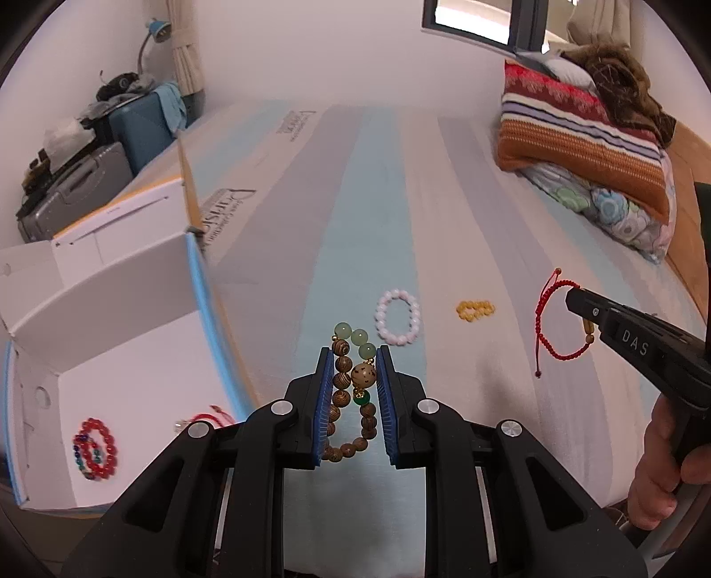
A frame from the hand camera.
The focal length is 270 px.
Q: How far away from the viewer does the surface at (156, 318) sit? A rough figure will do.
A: Roughly 28 cm.
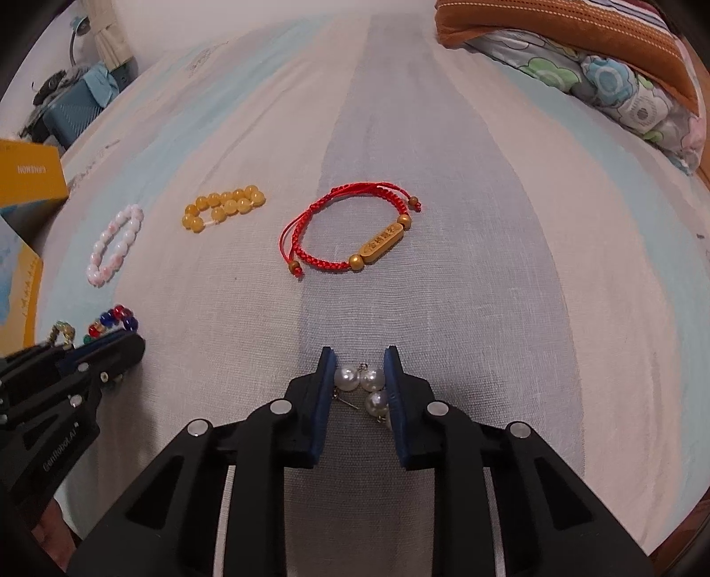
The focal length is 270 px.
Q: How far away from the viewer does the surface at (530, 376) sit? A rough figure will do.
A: Roughly 11 cm.
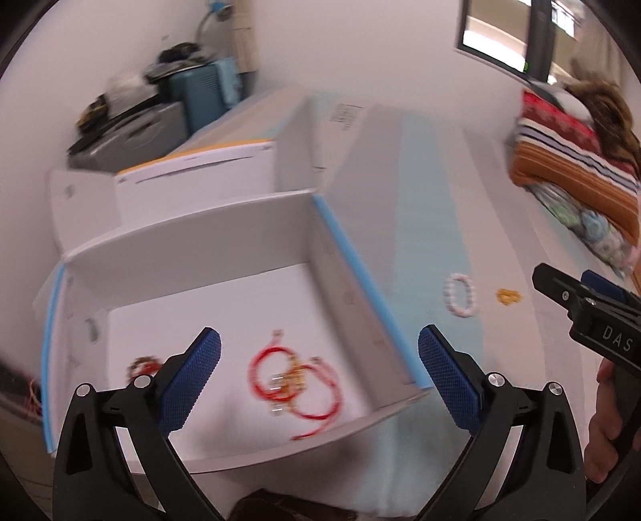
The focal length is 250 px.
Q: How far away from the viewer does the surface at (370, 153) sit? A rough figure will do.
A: Roughly 65 cm.
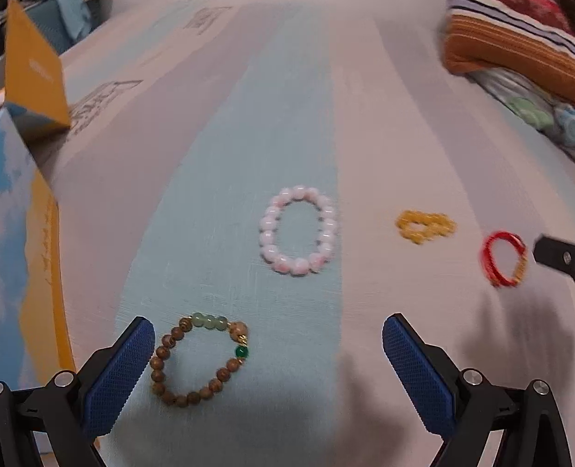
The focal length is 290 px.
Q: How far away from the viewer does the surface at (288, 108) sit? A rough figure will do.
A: Roughly 34 cm.
